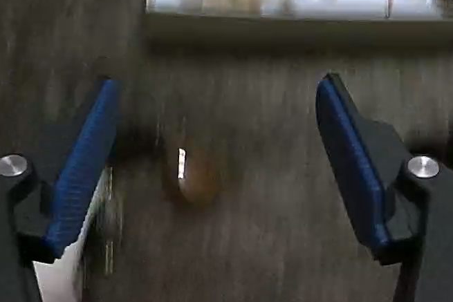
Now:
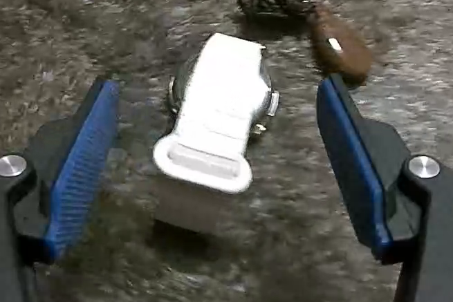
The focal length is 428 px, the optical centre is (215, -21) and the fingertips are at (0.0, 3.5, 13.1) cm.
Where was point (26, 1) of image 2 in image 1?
out of view
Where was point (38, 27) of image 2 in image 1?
out of view
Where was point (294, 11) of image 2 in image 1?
[150, 149]
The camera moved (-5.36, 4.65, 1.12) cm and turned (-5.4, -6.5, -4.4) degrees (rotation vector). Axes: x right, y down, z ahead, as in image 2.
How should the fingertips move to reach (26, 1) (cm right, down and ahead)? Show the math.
In image 1: out of view, so can't triangulate
Depth ≈ 20.0 cm
Right of the camera ≈ -9.5 cm
Down from the camera ≈ 1.1 cm
From the fingertips = (right, down, depth) − fingertips = (-9.5, 1.1, 20.0) − (0.0, 3.5, 13.1) = (-9.5, -2.4, 6.9) cm
Between the fingers? no
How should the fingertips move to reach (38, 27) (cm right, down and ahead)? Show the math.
In image 1: out of view, so can't triangulate
Depth ≈ 18.9 cm
Right of the camera ≈ -8.4 cm
Down from the camera ≈ 2.3 cm
From the fingertips = (right, down, depth) − fingertips = (-8.4, 2.3, 18.9) − (0.0, 3.5, 13.1) = (-8.4, -1.2, 5.8) cm
Between the fingers? no
